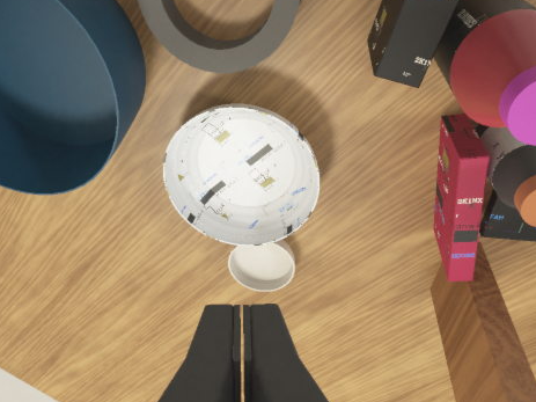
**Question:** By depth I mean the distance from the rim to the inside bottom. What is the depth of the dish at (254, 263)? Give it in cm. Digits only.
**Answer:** 1.3

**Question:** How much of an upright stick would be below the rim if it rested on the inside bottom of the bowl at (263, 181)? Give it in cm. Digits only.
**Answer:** 3.0

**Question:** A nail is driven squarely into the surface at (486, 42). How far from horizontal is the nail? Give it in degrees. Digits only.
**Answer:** 24

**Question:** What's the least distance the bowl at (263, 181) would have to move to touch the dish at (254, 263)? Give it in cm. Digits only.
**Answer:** 1.2

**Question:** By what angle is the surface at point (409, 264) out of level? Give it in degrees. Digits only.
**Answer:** 0

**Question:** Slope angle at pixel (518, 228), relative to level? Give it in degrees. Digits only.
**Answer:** 0

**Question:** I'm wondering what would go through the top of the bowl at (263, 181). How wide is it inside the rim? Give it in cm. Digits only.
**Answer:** 12.1

